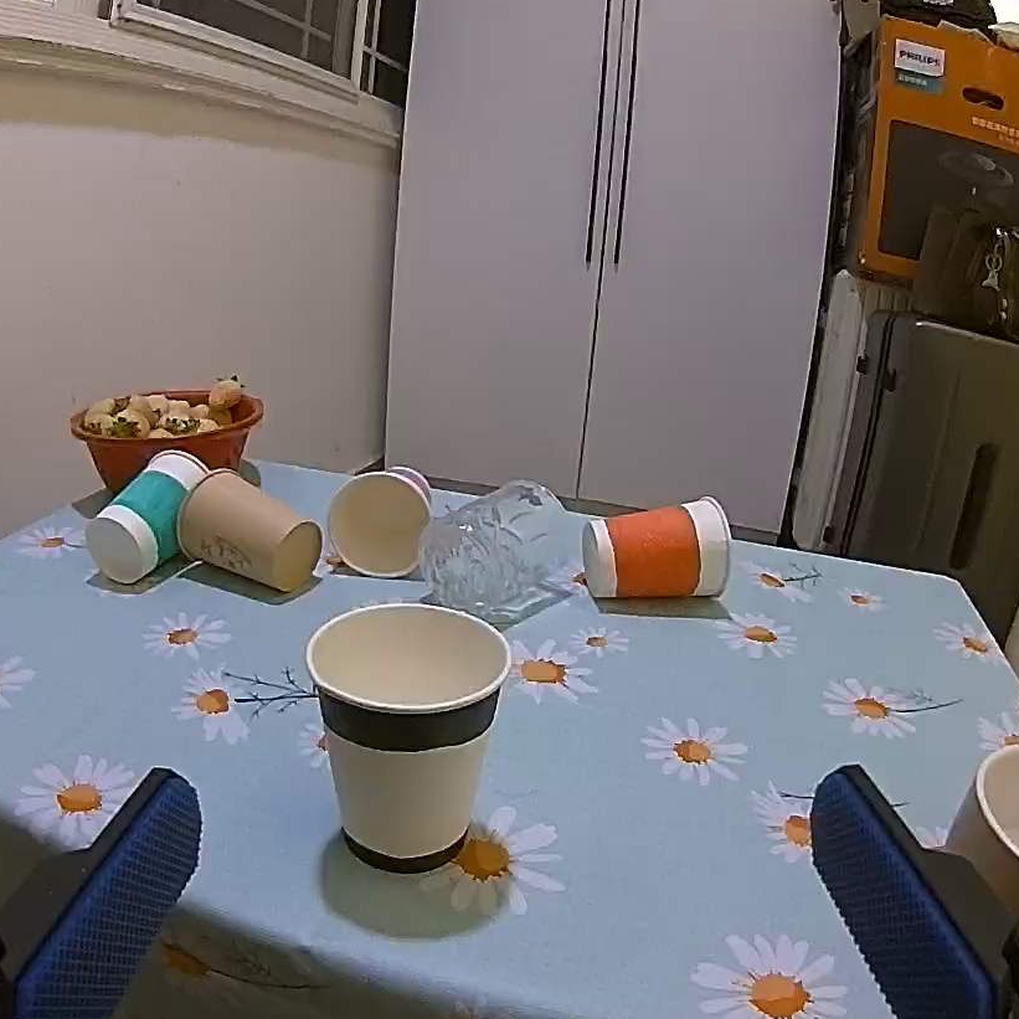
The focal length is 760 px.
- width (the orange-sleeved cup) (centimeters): 6
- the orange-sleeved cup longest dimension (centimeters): 10
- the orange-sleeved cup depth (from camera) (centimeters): 51
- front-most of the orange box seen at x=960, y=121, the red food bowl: red food bowl
